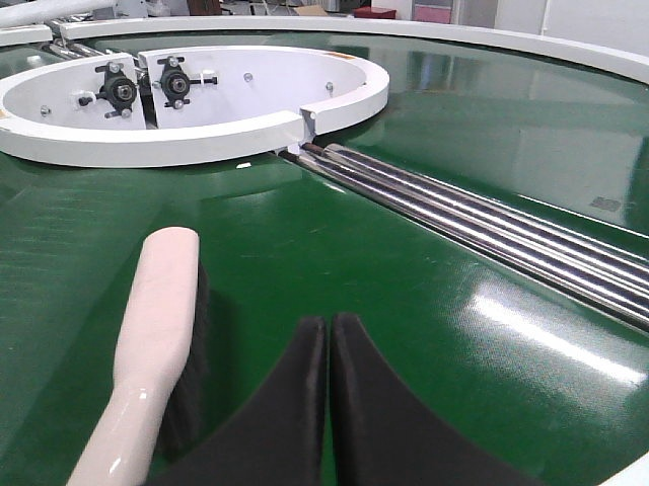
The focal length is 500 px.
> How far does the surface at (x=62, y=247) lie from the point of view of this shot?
Roughly 44.6 centimetres
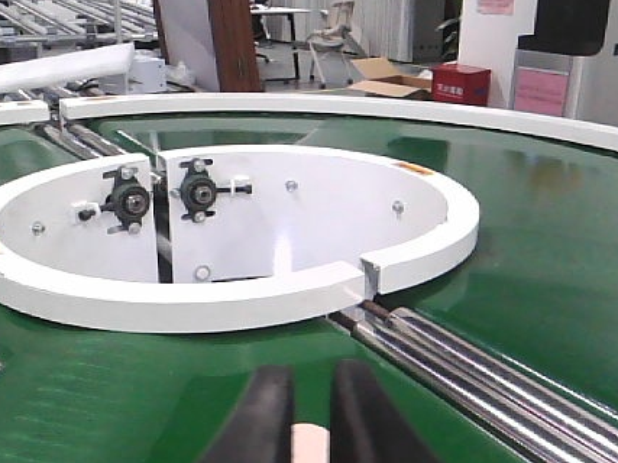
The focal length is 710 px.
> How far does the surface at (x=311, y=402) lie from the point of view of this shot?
Roughly 56.7 centimetres
